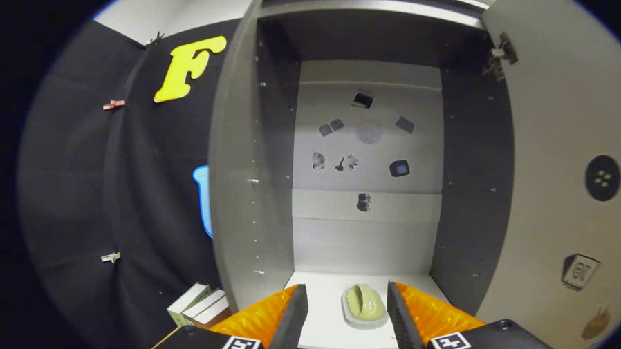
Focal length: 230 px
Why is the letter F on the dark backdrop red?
The letter F on the dark backdrop is yellow, not red.
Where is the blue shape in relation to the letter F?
Below the letter F
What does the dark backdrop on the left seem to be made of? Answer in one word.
Fabric
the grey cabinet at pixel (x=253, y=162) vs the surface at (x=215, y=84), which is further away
surface at (x=215, y=84)
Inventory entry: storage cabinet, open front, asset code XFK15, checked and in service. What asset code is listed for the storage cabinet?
The storage cabinet's asset code is XFK15.
